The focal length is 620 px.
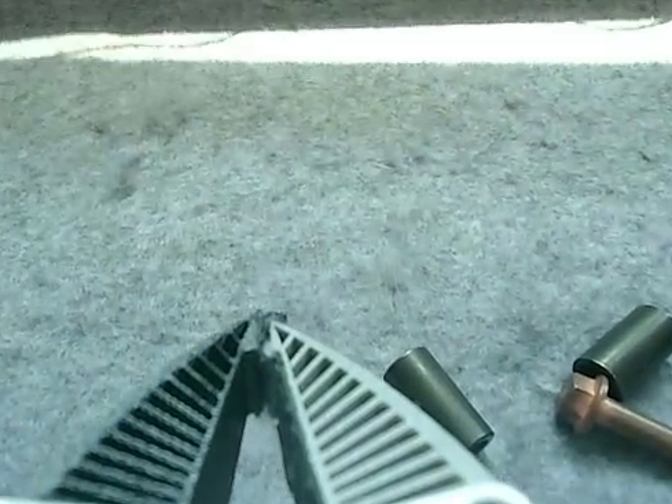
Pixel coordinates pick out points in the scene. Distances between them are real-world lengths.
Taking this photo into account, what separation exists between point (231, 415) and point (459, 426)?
0.332 ft

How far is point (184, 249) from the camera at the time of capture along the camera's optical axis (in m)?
0.25

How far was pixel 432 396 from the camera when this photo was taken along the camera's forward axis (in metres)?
0.20

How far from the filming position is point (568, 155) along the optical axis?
286 millimetres

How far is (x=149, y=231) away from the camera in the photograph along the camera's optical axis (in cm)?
25.3

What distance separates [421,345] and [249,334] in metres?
0.11

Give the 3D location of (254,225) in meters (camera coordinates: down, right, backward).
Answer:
(-0.011, -0.034, -0.256)

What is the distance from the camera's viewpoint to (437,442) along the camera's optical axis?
0.306ft

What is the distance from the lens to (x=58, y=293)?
234 mm

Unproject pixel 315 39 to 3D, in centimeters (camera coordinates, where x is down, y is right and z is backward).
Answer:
(-11.9, -1.1, -34.3)

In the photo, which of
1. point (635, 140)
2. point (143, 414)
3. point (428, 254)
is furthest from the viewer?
point (635, 140)

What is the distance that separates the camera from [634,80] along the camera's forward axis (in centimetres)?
32.3

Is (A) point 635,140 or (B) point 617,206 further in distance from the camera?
(A) point 635,140

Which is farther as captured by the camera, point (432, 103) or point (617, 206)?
point (432, 103)

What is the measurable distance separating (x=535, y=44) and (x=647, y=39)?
0.06 metres

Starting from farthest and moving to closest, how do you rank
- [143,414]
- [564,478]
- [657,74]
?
[657,74], [564,478], [143,414]

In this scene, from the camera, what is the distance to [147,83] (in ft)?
1.04

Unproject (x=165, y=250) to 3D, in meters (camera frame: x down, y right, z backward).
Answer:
(-0.001, -0.069, -0.247)

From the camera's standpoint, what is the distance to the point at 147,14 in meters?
0.36

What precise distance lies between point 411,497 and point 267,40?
303 mm

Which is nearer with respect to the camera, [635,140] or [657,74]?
[635,140]

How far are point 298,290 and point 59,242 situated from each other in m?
0.10

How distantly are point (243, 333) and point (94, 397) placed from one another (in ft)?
0.34
